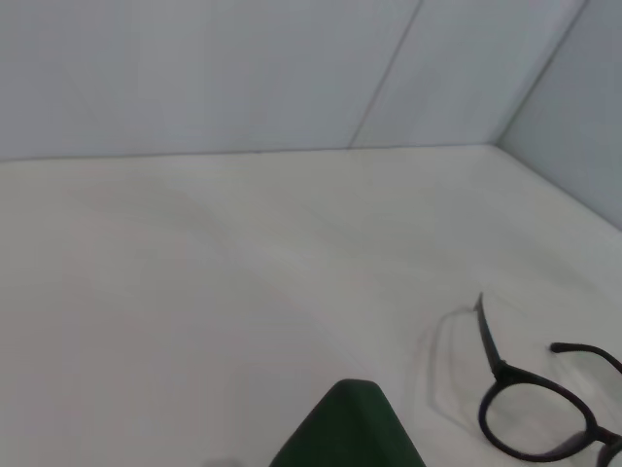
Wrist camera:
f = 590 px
How much distance separates the camera from the spot at (88, 234) (cm)? No need to be exact.
About 35 centimeters

Who's farther from the camera here, the spot at (122, 246) or the spot at (285, 100)?
The spot at (285, 100)

Determine the distance from the spot at (88, 234) to the spot at (132, 339). In cm, please. No need to be exact.
About 8 centimeters

what depth is the spot at (298, 360) at
In cm, please. No need to be exact.
About 34 centimeters

how far away is the spot at (615, 163) from the camera in this shot
In cm, please. No need to be exact.
About 80 centimeters

Can you see whether the spot at (132, 339) or the spot at (170, 231) is farther from the camera?
The spot at (170, 231)

how far apart the spot at (615, 163) and the spot at (285, 100)
In cm, please. No need to be exact.
About 52 centimeters

Could you work out the distance between the spot at (170, 231) and the spot at (122, 246) (cm)? No need to be exact.
About 4 centimeters

